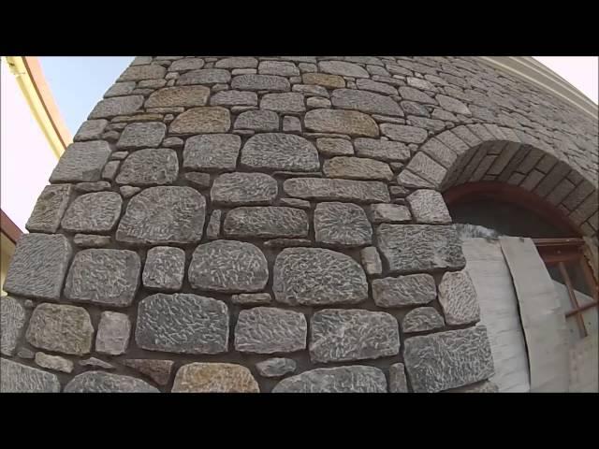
What's the physical length of the rough textured stone at x=335, y=381?

about 41.0cm

Camera distance of the rough textured stone at x=335, y=381?

about 117.6cm

